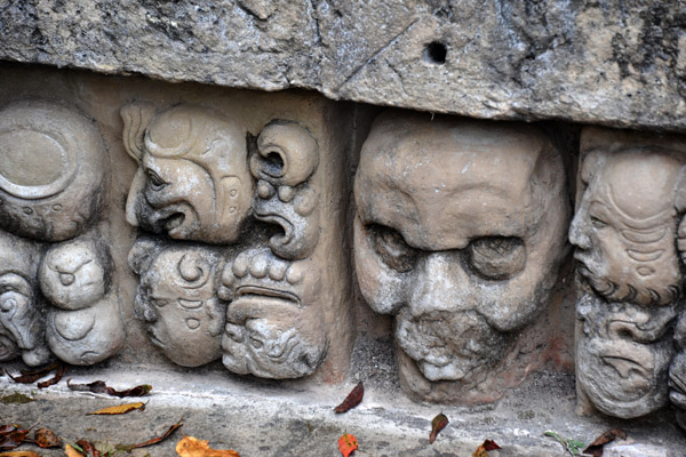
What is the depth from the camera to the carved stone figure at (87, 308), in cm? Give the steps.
Edges: (67, 240), (91, 365)
Actual size parallel to the image plane ≈ 34.9 cm
Size in pixels = √((91 - 67)² + (365 - 240)²) = 127 px
Focal length ≈ 880 px
Depth = focal length · actual size / size in pixels = 880 · 34.9 / 127 = 241.8 cm
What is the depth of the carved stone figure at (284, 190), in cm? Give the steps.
Edges: (285, 120), (284, 259)
Actual size parallel to the image plane ≈ 34.8 cm
Size in pixels = √((285 - 284)² + (259 - 120)²) = 139 px
Depth = focal length · actual size / size in pixels = 880 · 34.8 / 139 = 220.3 cm
